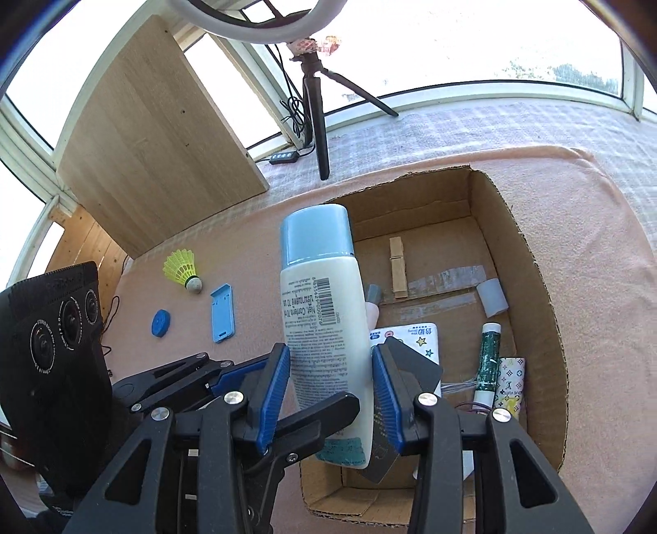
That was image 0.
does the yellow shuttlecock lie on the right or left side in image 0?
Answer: left
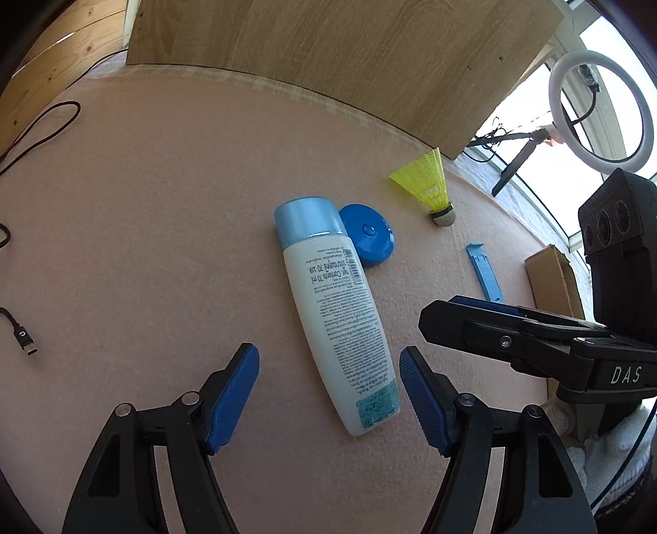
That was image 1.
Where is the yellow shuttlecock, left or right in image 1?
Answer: right
